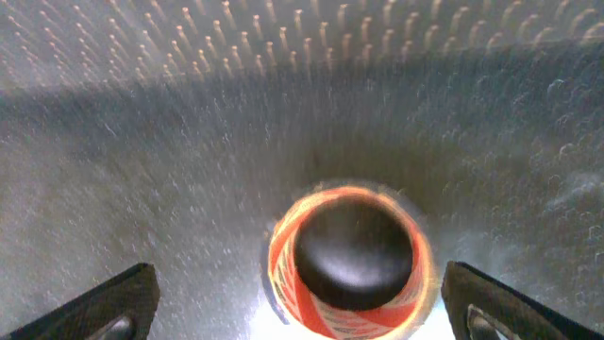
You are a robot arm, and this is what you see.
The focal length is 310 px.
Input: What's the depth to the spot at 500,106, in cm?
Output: Approximately 25.1 cm.
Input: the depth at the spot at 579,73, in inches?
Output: Looks like 9.3 in.
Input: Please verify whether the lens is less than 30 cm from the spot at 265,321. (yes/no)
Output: Yes.
